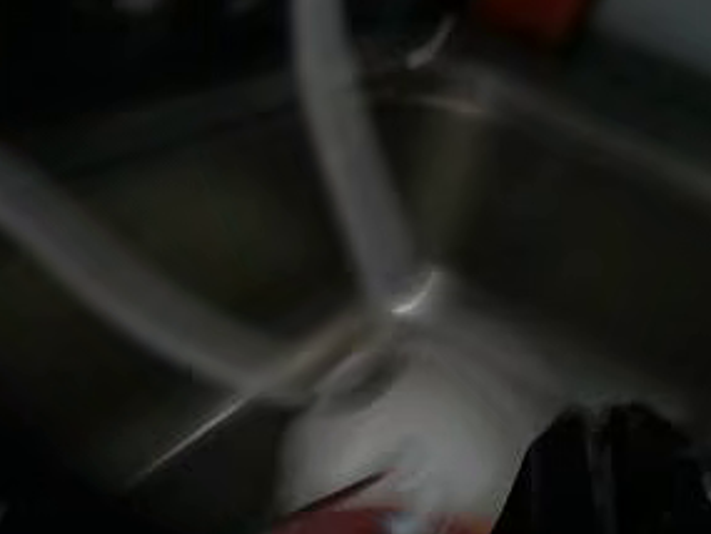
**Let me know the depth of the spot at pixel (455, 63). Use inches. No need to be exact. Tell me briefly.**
The camera is separated from the spot at pixel (455, 63) by 25in.

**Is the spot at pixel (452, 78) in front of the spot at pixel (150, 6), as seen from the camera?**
No.

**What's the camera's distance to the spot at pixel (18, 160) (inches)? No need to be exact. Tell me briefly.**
Along the camera's viewing axis, the spot at pixel (18, 160) is 15in out.

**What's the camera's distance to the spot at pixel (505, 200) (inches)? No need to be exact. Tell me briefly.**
The estimated depth of the spot at pixel (505, 200) from the camera is 26in.

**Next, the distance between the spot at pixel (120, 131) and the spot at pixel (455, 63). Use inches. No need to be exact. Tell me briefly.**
The distance separating the spot at pixel (120, 131) and the spot at pixel (455, 63) is roughly 11in.

